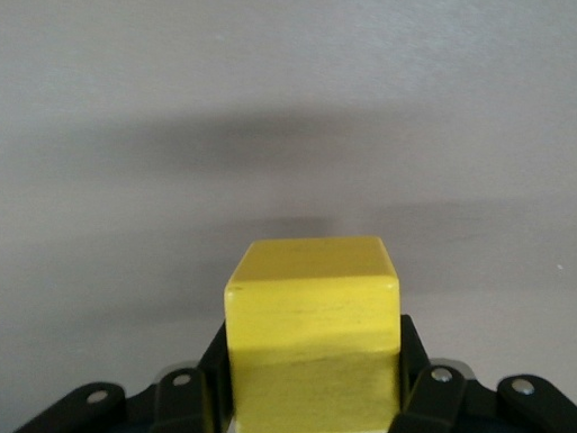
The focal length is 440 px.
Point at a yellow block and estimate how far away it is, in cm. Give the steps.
Pixel: (314, 304)
Endpoints: (228, 341), (399, 334)
Apparent size = sqrt((399 - 228)^2 + (341 - 334)^2) = 171 px
Physical size ≈ 4.9 cm
Distance from the camera = focal length * physical size / apparent size = 440 * 4.9 / 171 = 12.6 cm
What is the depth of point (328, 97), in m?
0.213
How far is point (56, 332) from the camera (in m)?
0.239
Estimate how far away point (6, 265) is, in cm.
23.1
